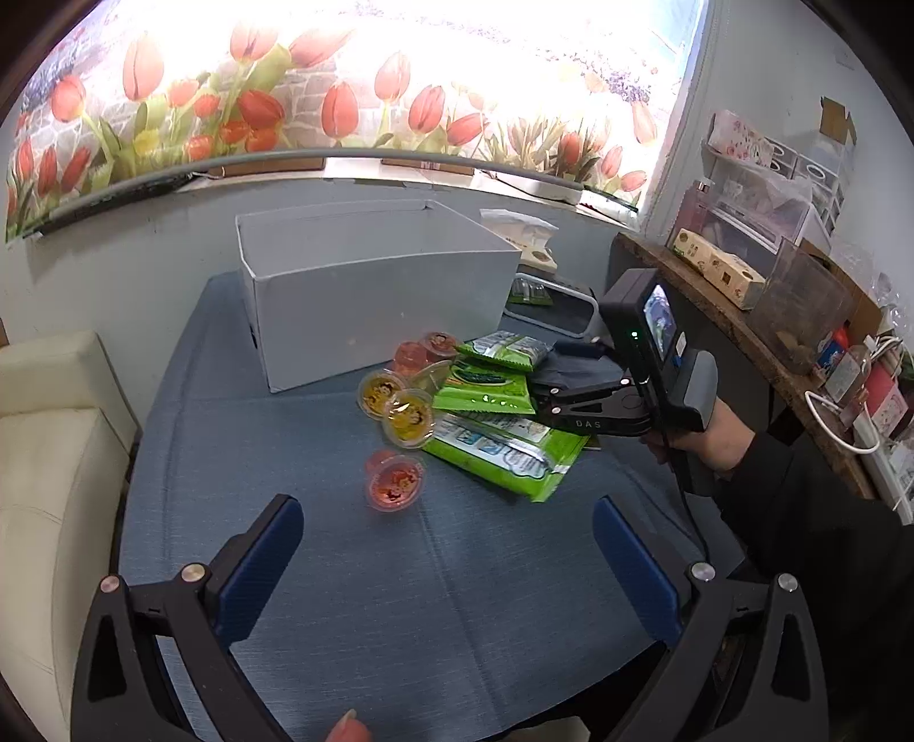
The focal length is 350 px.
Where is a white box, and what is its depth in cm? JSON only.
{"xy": [341, 282], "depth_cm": 27.2}
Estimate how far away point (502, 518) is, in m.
0.265
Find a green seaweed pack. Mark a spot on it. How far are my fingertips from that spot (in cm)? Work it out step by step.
Where the fingertips would meet: at (450, 486), depth ≈ 13.1 cm
Green seaweed pack: at (525, 457), depth ≈ 27.3 cm
Ahead = object depth - fingertip depth = 27.3 - 13.1 = 14.2 cm
Right of the fingertips ≈ 5.9 cm
Down from the fingertips ≈ 1.5 cm
Straight-line distance = sqrt(ahead^2 + right^2 + down^2) = sqrt(14.2^2 + 5.9^2 + 1.5^2) = 15.4 cm
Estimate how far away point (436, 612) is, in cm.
20.2
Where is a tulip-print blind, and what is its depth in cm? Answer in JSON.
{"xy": [557, 122], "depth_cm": 52.6}
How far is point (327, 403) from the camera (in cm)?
31.3
